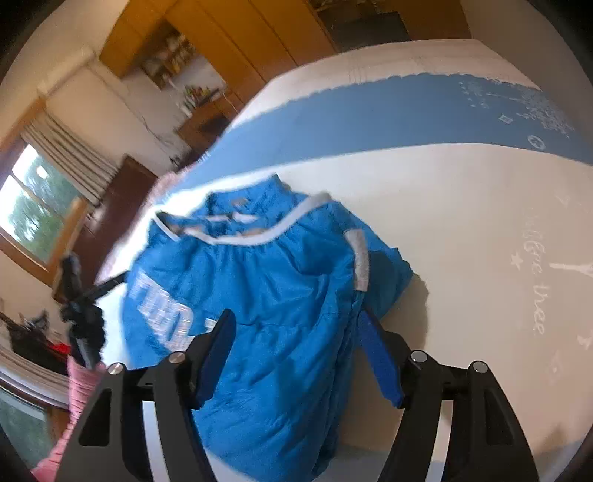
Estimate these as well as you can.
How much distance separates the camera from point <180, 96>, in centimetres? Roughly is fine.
About 227 cm.
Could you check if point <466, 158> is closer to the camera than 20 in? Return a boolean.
True
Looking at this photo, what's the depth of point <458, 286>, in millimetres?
The depth is 156 mm.
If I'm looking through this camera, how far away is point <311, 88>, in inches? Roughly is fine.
Looks like 21 in.
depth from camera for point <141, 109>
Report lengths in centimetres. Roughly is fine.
Roughly 196 cm from the viewpoint.
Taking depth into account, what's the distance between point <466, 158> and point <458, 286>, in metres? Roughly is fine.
Close to 0.17 m.
